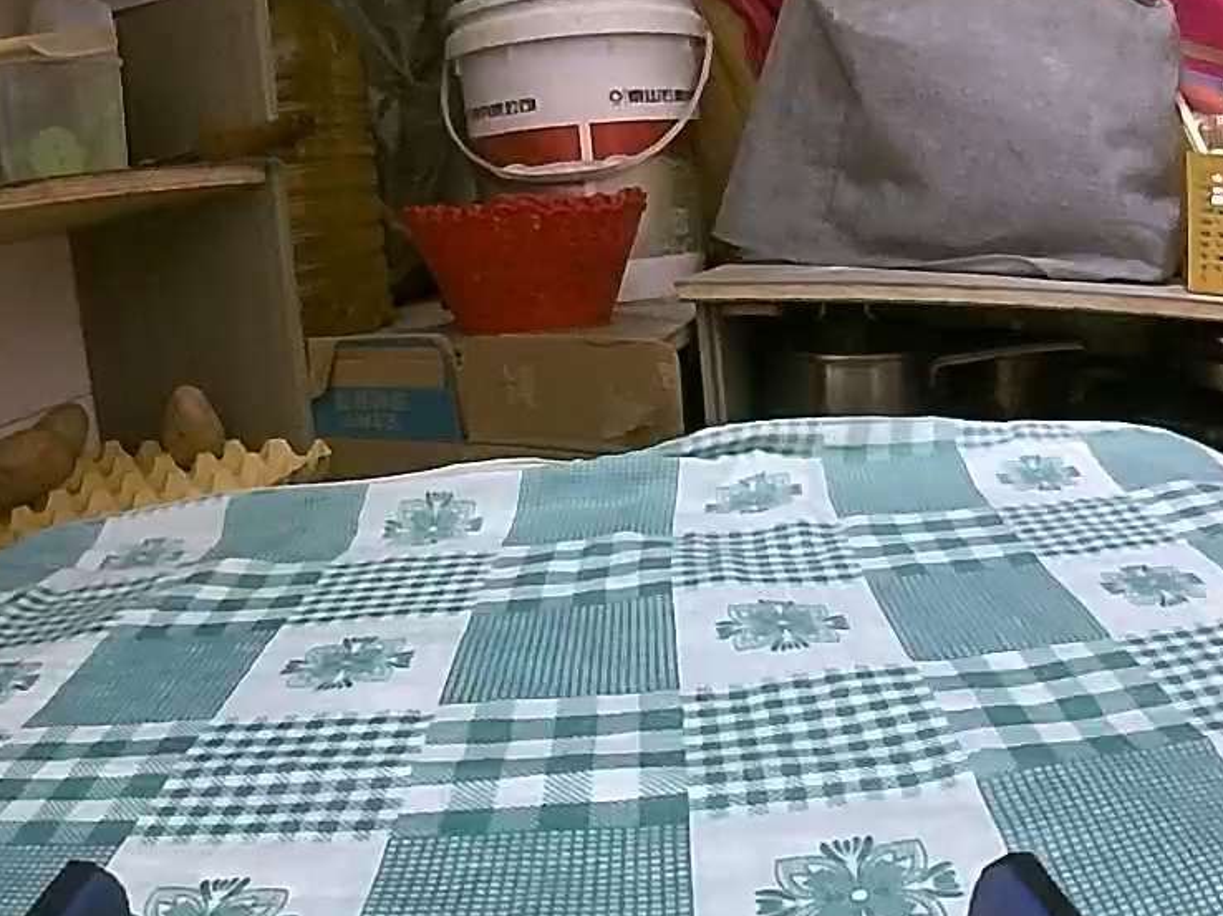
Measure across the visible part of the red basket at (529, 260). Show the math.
Actual size ≈ 18.5 cm
Edges: (428, 268), (629, 257)
Size in pixels = √((629 - 428)² + (268 - 257)²) = 201 px
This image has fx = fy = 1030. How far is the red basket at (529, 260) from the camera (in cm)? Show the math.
Depth = focal length × actual size / size in pixels = 1030 × 18.5 / 201 = 94.8 cm
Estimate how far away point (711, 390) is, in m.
0.916
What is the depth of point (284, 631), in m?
0.401
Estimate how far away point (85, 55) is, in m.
0.651
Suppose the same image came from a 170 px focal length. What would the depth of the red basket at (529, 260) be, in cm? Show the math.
Depth = focal length × actual size / size in pixels = 170 × 18.5 / 201 = 15.6 cm
